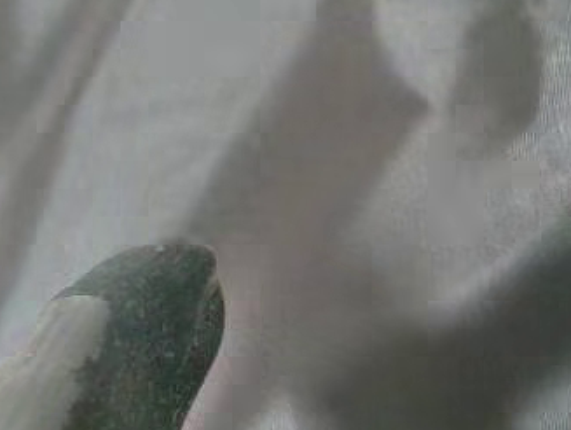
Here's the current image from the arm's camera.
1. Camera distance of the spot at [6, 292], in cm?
Close to 19.9cm.
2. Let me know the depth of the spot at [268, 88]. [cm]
The depth is 17.0cm.
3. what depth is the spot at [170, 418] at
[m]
Its depth is about 0.085m.
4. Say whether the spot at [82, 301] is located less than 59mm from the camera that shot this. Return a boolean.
false
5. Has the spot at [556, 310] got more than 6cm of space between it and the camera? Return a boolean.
true
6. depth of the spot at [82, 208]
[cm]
I'd say 19.4cm.
